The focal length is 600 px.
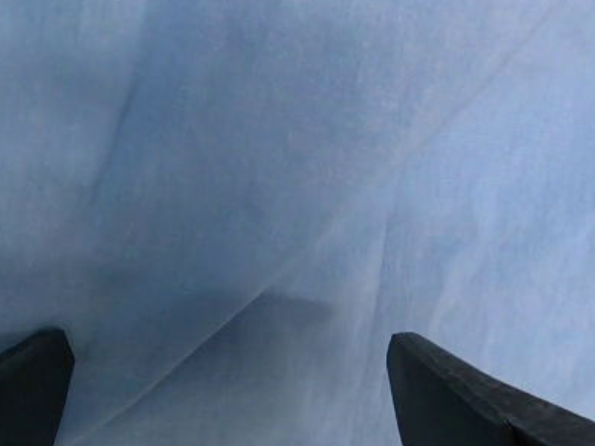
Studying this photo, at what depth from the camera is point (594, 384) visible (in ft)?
0.68

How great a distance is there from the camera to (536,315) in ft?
0.62

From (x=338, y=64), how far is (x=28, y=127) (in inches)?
3.00

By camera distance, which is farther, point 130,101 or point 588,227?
point 588,227

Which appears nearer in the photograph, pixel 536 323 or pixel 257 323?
pixel 257 323

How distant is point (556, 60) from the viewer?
17.4cm

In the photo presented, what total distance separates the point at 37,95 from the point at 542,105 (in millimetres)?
134

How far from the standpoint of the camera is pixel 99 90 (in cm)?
13.8

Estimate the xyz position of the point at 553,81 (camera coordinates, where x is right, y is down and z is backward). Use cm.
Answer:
(7.1, -3.9, -17.5)

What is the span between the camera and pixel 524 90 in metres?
0.17

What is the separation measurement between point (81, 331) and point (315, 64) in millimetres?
87

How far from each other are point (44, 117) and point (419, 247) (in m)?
0.10

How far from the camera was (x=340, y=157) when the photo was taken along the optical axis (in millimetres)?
158

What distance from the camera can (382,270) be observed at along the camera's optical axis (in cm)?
16.8

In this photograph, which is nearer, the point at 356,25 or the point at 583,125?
the point at 356,25

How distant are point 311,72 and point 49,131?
0.06 metres

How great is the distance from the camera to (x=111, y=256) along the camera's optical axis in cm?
14.0

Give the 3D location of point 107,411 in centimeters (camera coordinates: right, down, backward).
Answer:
(-4.9, 4.8, -14.5)

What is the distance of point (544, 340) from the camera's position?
19.4cm

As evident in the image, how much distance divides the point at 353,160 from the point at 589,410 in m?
0.13

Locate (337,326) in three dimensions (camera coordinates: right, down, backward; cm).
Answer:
(1.1, 2.9, -16.6)
